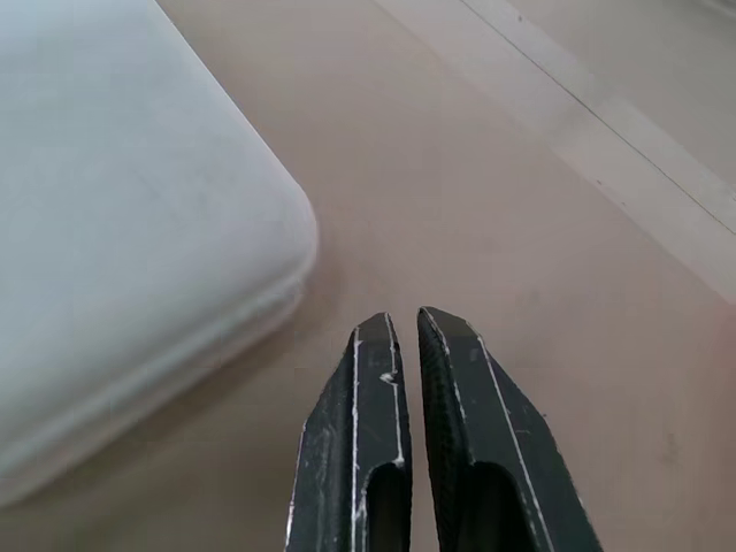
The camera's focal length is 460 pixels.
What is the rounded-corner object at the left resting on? a flat, plain surface
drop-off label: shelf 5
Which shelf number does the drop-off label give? The label says shelf 5.
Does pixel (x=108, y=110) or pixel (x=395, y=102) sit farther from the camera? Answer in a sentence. Between pixel (x=108, y=110) and pixel (x=395, y=102), the more distant from the lens is pixel (x=395, y=102).
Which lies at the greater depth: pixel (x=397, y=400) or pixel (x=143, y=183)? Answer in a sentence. Of pixel (x=397, y=400) and pixel (x=143, y=183), the one sitting further away is pixel (x=143, y=183).
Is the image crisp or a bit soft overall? a bit soft and blurry
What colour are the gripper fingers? black, with light scuffs
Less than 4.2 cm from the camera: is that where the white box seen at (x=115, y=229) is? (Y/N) N
